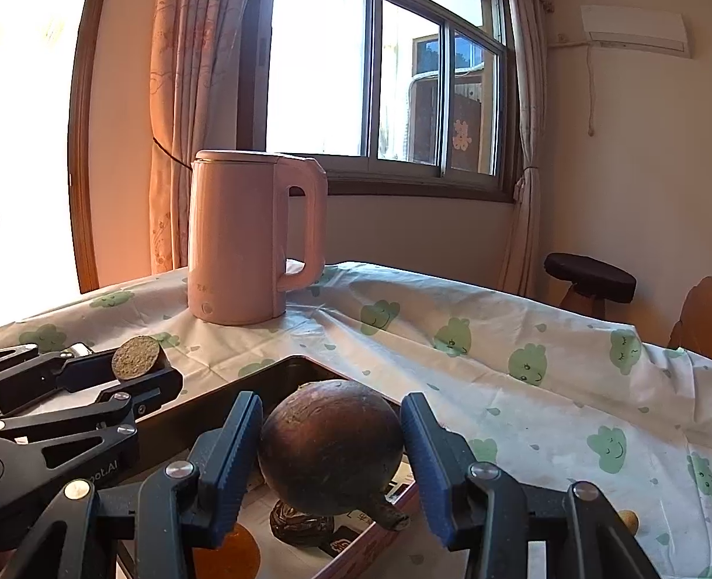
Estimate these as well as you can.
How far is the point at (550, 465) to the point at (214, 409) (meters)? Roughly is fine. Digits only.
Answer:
0.27
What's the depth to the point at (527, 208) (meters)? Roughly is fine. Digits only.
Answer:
2.10
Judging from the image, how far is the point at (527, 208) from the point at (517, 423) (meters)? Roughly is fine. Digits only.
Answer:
2.15
